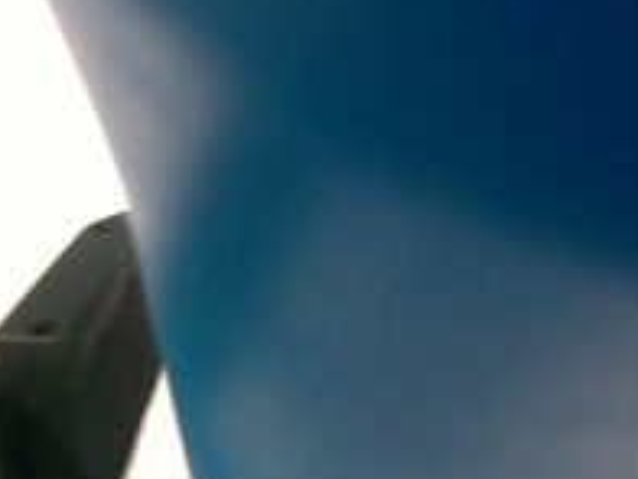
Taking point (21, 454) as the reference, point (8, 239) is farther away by 0.14 m.
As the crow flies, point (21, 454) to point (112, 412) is 0.01 m.
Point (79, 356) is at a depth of 0.07 m.
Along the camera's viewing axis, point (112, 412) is 0.08 m out.
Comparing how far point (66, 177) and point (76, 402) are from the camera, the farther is point (66, 177).
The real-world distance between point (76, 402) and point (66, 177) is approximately 0.17 m.
